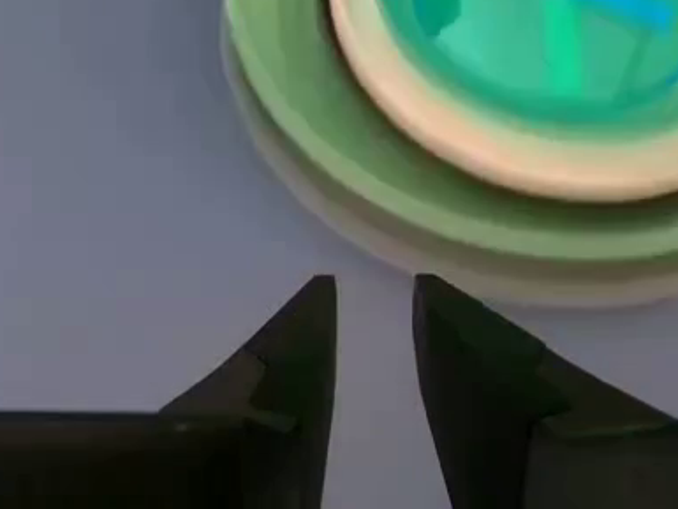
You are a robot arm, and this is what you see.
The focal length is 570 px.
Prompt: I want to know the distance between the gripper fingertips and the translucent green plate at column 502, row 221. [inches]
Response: 3.8 in

